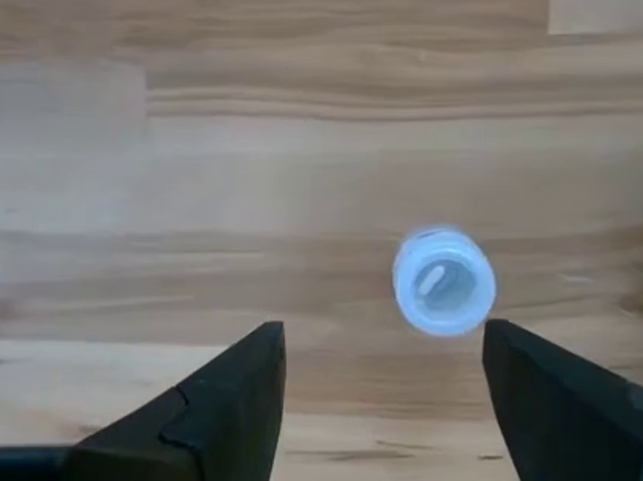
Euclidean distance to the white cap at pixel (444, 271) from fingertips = 5.9 centimeters
